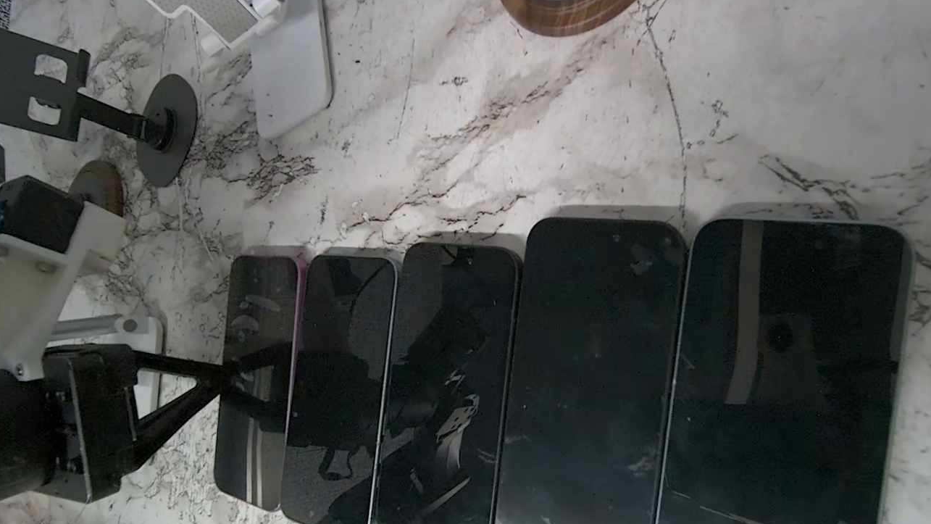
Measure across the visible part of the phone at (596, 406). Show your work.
True span ~ 7.0 cm
Endpoints: (509, 396), (665, 415)
Apparent span = sqrt((665 - 509)**2 + (415 - 396)**2) = 157 px
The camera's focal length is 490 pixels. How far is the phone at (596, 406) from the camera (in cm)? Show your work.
Distance = focal length * true span / apparent span = 490 * 7.0 / 157 = 21.8 cm
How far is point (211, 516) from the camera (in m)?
0.34
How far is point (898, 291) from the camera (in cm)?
15.9
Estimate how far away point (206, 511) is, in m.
0.34
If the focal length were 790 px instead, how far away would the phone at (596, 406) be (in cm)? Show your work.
Distance = focal length * true span / apparent span = 790 * 7.0 / 157 = 35.2 cm
